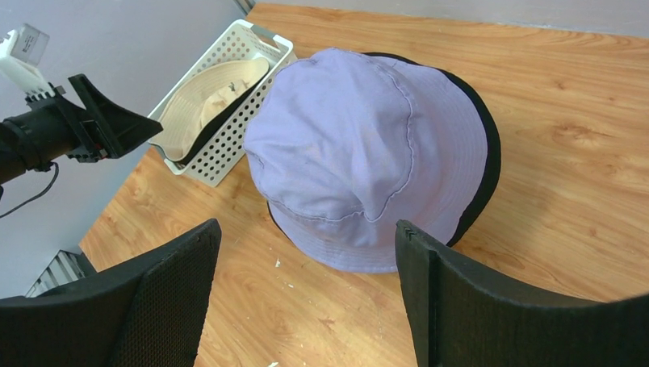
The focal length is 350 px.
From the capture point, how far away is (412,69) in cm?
34.4

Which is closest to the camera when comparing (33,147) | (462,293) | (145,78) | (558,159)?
(462,293)

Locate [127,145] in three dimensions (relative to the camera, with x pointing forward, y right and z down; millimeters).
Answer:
(431, -248, -48)

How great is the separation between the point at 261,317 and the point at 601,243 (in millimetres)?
415

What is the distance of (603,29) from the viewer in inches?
17.45

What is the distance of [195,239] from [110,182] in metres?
0.805

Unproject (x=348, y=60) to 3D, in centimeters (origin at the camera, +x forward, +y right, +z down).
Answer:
(26.0, 1.8, -9.3)

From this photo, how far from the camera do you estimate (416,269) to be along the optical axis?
4.59 inches

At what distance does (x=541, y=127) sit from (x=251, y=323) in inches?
18.18

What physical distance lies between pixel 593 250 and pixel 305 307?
33.5 centimetres

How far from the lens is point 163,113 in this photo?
0.676 m

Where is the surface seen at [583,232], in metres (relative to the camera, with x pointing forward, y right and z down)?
(0.364, 0.273, 0.052)

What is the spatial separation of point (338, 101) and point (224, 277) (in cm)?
39.2

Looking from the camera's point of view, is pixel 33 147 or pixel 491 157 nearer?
pixel 491 157

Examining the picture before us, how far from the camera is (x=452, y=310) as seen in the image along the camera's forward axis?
85mm

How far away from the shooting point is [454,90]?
0.338m

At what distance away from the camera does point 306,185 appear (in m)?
0.260

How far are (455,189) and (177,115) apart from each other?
56.1 cm

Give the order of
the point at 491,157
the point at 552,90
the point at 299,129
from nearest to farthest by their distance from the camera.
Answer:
the point at 299,129, the point at 491,157, the point at 552,90

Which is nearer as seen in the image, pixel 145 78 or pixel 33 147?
pixel 33 147

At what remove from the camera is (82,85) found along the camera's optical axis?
37.7cm

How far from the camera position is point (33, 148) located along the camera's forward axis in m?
0.370

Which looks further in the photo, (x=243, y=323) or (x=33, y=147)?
(x=243, y=323)
